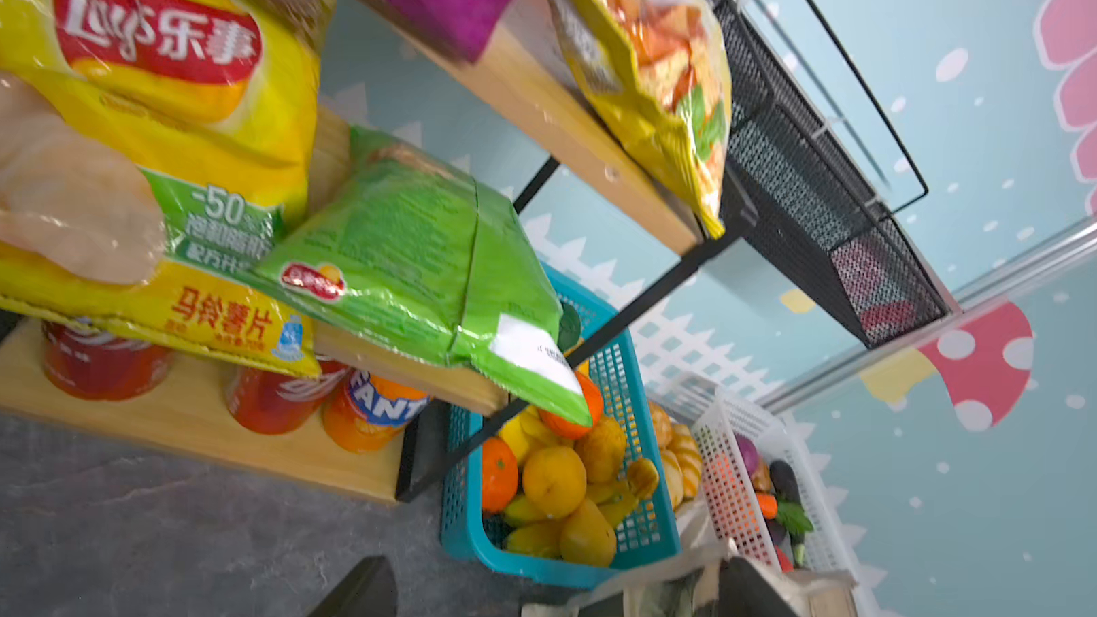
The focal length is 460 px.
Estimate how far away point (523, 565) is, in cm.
35.3
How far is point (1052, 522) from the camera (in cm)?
59.7
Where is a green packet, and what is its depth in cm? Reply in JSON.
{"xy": [410, 262], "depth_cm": 21.0}
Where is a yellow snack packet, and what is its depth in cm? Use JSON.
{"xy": [632, 13], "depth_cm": 16.2}
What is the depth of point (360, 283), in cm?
18.5
